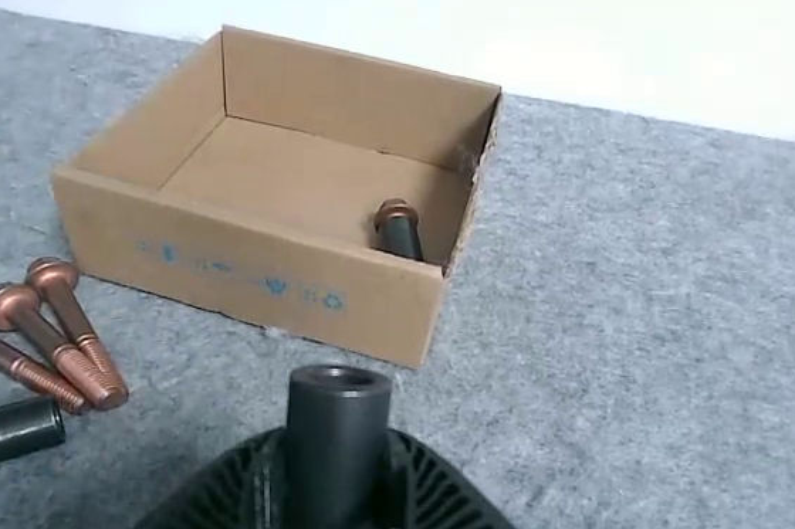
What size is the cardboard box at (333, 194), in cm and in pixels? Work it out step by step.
Real size ≈ 16.9 cm
Endpoints: (101, 133), (466, 229)
Size in pixels = √((466 - 101)² + (229 - 133)²) = 377 px
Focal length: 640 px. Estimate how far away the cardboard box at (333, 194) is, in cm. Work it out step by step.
Distance = focal length × real size / size in pixels = 640 × 16.9 / 377 = 28.7 cm
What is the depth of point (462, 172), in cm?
34.8
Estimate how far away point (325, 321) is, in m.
0.248
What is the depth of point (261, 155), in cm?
34.4
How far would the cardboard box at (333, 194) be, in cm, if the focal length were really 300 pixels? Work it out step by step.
Distance = focal length × real size / size in pixels = 300 × 16.9 / 377 = 13.4 cm
